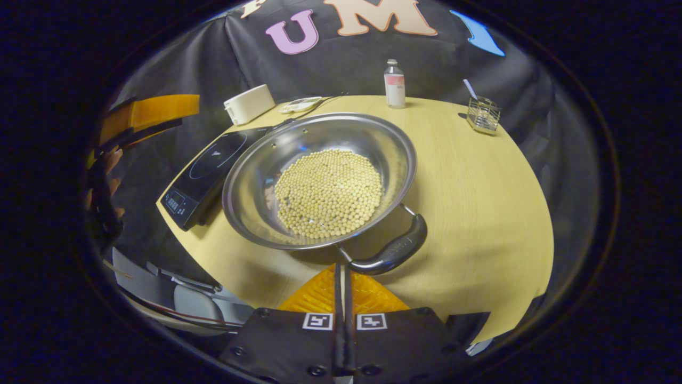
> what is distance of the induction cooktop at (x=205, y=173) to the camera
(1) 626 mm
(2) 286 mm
2
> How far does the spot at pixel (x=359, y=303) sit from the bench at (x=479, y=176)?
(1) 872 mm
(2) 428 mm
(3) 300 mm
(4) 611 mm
3
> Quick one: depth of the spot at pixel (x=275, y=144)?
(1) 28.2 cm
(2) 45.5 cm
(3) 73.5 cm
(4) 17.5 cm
1
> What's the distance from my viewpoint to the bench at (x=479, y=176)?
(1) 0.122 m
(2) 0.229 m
2
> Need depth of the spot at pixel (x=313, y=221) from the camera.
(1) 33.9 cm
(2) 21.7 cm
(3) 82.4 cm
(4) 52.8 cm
2
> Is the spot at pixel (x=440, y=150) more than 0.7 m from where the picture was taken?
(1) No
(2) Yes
1
